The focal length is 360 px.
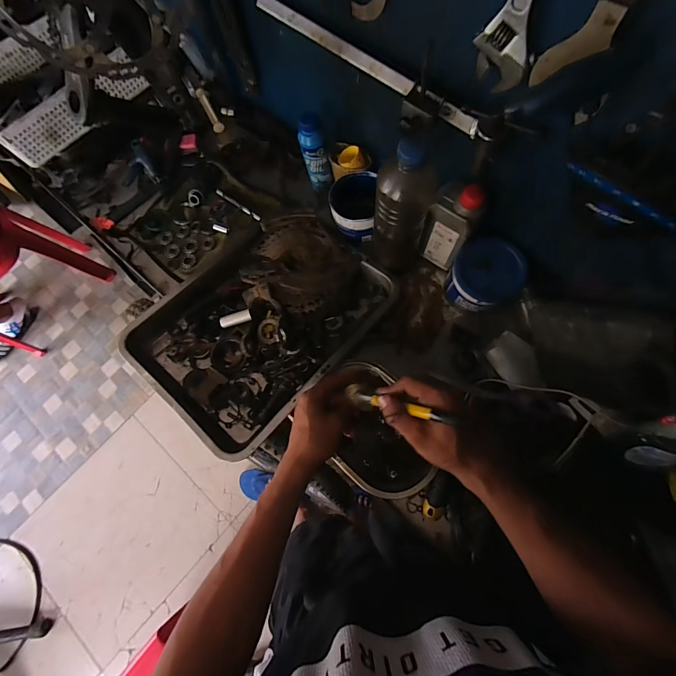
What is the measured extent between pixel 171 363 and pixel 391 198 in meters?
0.432

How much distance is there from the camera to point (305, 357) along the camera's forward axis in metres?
0.575

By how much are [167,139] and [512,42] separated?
67.7cm

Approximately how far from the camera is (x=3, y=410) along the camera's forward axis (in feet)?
4.946

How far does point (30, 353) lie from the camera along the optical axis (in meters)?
1.543

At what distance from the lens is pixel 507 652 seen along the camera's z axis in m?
0.272

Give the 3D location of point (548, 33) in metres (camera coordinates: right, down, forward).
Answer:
(0.196, -0.284, 0.333)

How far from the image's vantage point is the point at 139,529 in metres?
1.320

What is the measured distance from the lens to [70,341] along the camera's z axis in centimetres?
157.1

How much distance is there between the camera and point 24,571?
129.1 centimetres

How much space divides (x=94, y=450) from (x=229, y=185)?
129.4 centimetres

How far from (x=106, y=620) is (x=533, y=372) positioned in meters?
1.595

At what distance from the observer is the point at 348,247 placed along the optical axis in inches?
25.39

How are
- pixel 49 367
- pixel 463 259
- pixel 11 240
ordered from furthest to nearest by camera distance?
pixel 49 367 → pixel 11 240 → pixel 463 259

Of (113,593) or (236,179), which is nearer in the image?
(236,179)

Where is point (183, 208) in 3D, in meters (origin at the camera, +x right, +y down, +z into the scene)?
(-0.307, -0.257, 0.710)

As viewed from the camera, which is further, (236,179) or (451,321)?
(236,179)

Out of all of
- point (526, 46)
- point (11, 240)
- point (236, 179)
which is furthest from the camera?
point (11, 240)

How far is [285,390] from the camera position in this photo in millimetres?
549

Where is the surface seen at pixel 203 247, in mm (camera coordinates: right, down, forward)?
(-260, -174, 690)

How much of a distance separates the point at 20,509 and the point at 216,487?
2.453ft

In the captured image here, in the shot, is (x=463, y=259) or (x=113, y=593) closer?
(x=463, y=259)

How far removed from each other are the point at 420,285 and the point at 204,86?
0.664 meters
